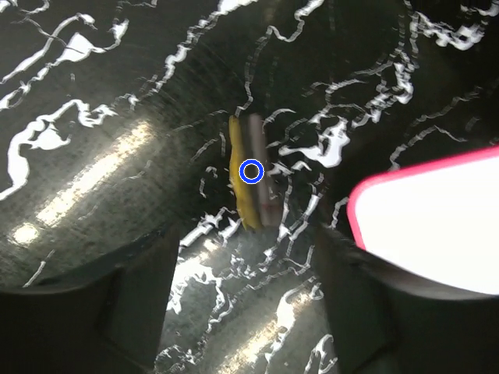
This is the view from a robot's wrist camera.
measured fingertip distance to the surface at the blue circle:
3.3 in
